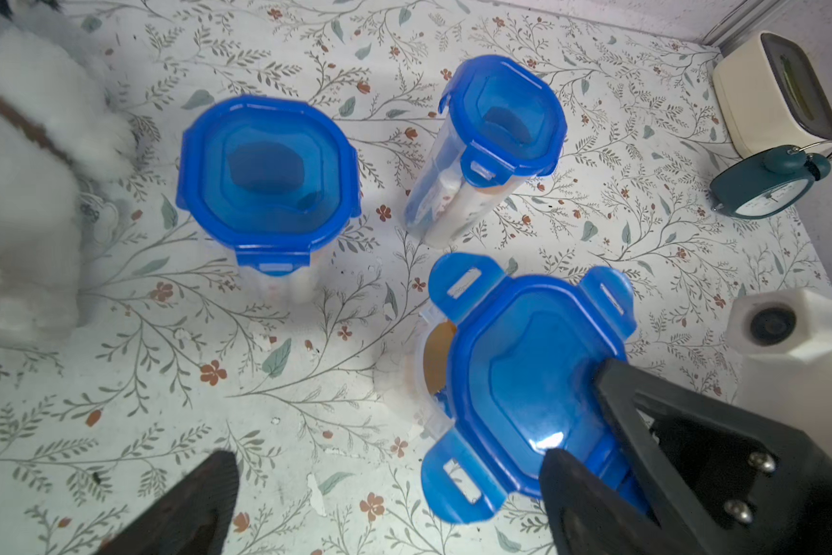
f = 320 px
shift to point the gripper at the lid at pixel <267, 187>: 6.6 centimeters left, 5.6 centimeters up
the lid at pixel <267, 187> distance along gripper axis: 10.5 centimeters
